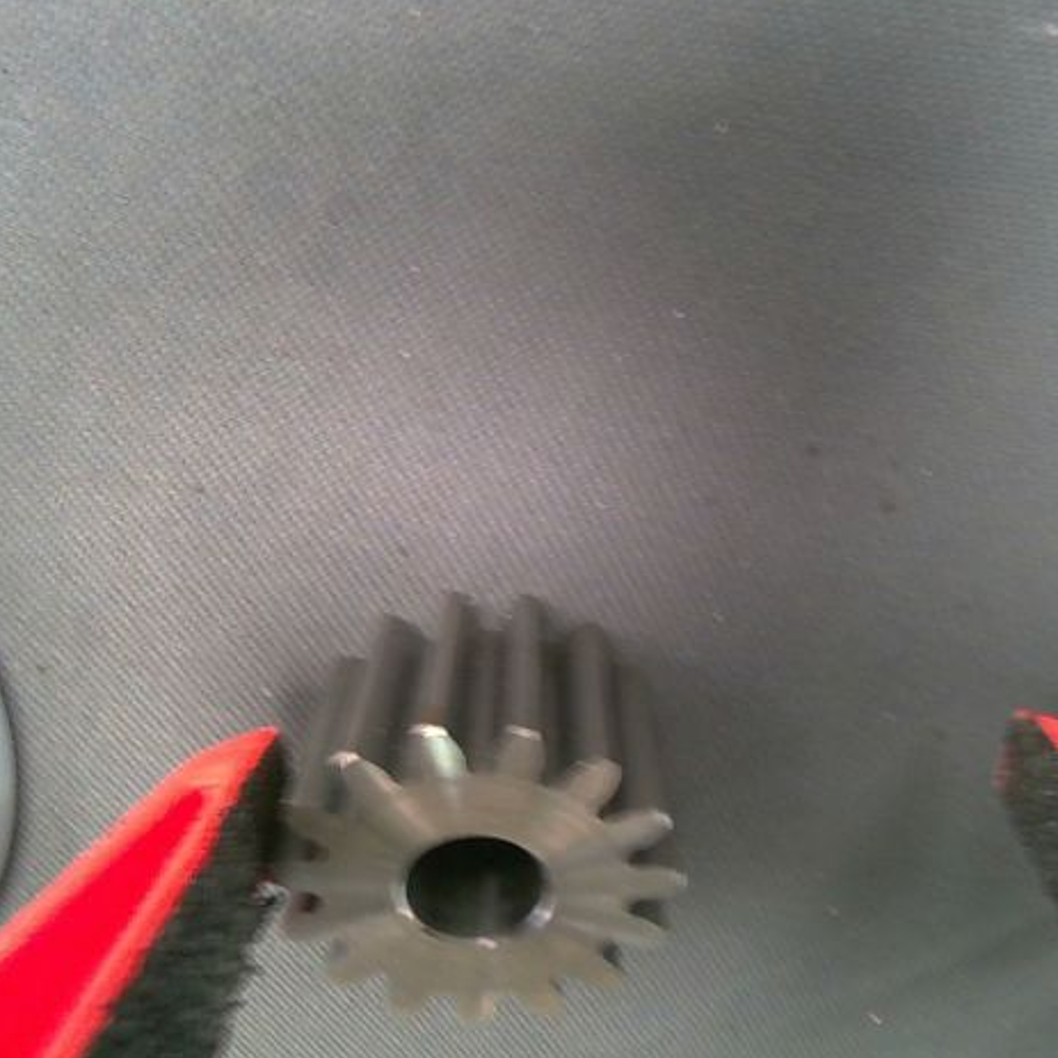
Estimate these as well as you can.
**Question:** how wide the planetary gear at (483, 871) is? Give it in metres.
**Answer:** 0.034 metres, roughly.

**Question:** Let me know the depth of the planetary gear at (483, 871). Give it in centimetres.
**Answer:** About 8.6 centimetres.

